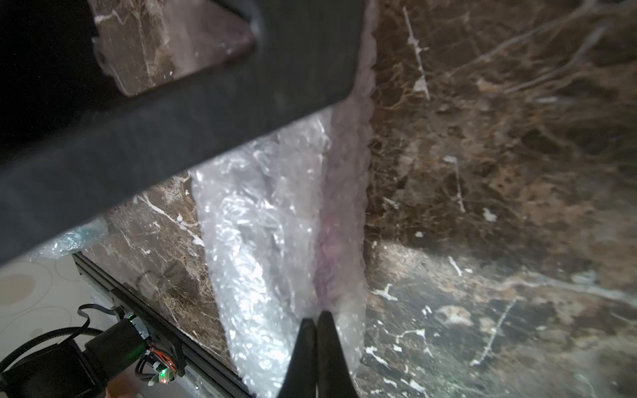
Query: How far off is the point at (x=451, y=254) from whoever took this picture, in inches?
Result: 4.2 inches
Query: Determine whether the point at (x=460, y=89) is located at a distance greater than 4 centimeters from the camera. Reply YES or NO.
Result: YES
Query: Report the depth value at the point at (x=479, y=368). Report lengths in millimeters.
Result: 116 millimeters
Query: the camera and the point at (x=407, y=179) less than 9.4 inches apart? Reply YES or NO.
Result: YES
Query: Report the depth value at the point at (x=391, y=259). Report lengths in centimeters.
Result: 12.3 centimeters
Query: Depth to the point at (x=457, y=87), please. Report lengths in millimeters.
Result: 88 millimeters
